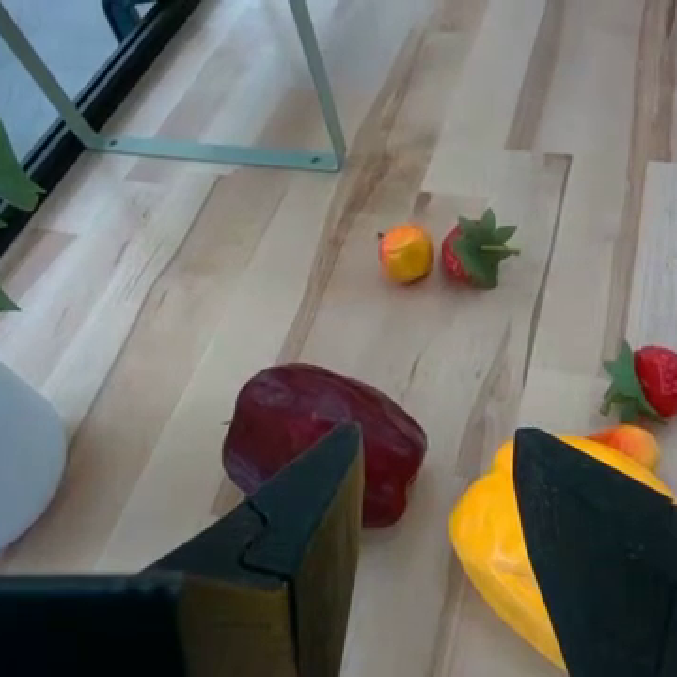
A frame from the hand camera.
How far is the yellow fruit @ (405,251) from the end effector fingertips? about 22.7 cm
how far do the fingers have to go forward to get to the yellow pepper about 8.0 cm
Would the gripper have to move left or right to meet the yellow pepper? right
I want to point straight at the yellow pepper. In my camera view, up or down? down
